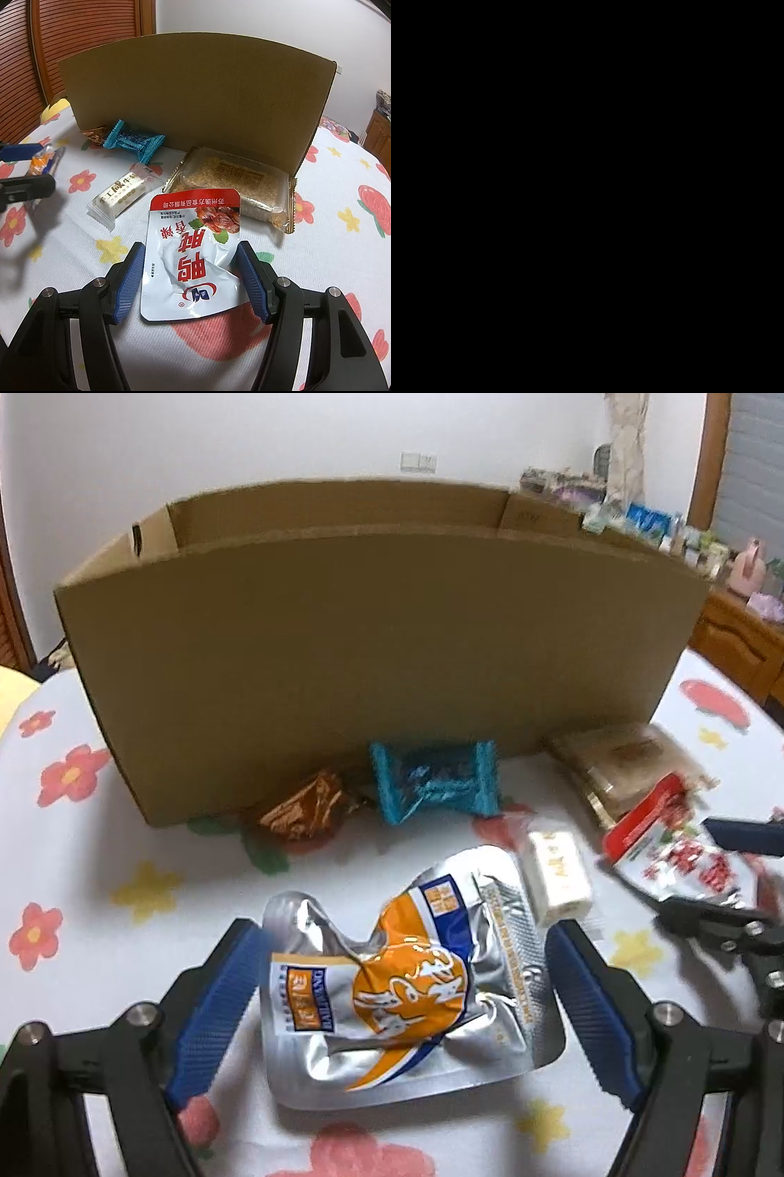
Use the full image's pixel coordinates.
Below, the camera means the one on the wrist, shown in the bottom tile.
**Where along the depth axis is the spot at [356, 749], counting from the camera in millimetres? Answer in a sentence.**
Along the camera's viewing axis, the spot at [356, 749] is 193 mm out.

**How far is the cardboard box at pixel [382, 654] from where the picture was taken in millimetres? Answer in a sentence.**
In this image, the depth of the cardboard box at pixel [382, 654] is roughly 160 mm.

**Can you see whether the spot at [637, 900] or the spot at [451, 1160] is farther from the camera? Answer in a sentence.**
Of the spot at [637, 900] and the spot at [451, 1160], the one with the larger depth is the spot at [637, 900].

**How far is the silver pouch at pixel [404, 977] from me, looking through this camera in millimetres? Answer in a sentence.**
Looking through the camera, the silver pouch at pixel [404, 977] is about 99 mm away.

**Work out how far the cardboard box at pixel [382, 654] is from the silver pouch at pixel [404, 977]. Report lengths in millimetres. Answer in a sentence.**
Measured in 3D, the distance from the cardboard box at pixel [382, 654] to the silver pouch at pixel [404, 977] is 115 mm.

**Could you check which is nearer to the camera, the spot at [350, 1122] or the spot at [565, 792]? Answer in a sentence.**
Of the spot at [350, 1122] and the spot at [565, 792], nearest the camera position is the spot at [350, 1122].

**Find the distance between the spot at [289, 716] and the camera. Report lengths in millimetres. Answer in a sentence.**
The spot at [289, 716] is at a depth of 169 mm.

